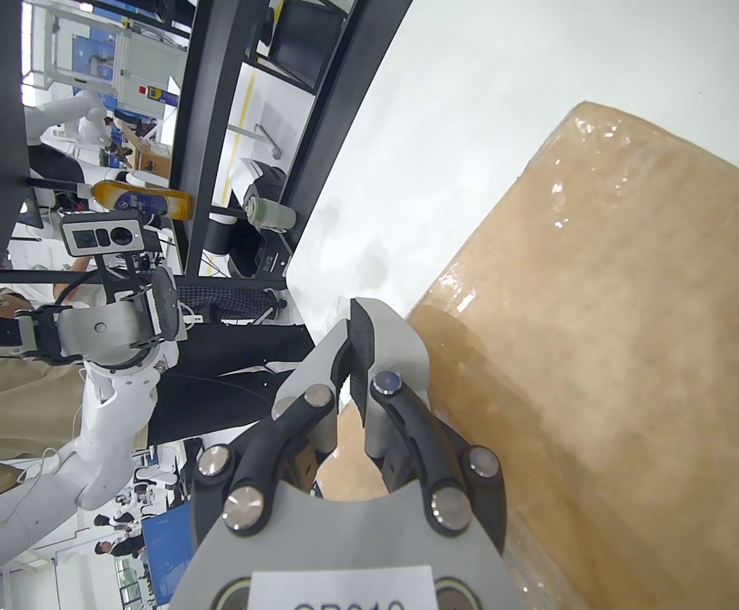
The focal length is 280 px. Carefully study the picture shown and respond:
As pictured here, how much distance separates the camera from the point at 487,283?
99 mm

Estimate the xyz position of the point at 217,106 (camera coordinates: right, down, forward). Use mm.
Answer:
(-216, -299, 394)

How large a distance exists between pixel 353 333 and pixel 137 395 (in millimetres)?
376

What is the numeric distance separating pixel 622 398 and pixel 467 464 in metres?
0.046

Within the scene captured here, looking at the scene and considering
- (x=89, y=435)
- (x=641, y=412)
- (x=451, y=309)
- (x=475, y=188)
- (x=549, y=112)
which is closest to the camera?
(x=641, y=412)

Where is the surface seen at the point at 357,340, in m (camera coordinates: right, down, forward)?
(-0.002, 0.013, 0.107)

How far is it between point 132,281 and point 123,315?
65 mm

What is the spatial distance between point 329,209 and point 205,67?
348 millimetres

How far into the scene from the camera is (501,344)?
0.312 ft

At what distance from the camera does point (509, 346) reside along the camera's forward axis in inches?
3.66

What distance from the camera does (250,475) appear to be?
6.1 centimetres

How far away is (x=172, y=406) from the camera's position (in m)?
0.646

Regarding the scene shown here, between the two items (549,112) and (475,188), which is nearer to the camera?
(549,112)

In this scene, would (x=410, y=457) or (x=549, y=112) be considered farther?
(x=549, y=112)

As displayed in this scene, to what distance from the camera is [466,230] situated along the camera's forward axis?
282 mm

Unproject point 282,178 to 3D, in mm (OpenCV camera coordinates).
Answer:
(-366, -579, 1239)

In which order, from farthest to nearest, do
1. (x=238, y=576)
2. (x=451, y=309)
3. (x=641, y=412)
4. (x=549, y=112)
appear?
(x=549, y=112), (x=451, y=309), (x=641, y=412), (x=238, y=576)

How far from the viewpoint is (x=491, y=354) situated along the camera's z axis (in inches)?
3.85

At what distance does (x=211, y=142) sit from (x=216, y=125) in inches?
1.07

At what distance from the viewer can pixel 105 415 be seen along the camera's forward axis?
1.108 ft

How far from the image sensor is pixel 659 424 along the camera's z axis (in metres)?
0.065

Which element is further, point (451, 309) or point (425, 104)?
point (425, 104)

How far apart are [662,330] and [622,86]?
0.232 m
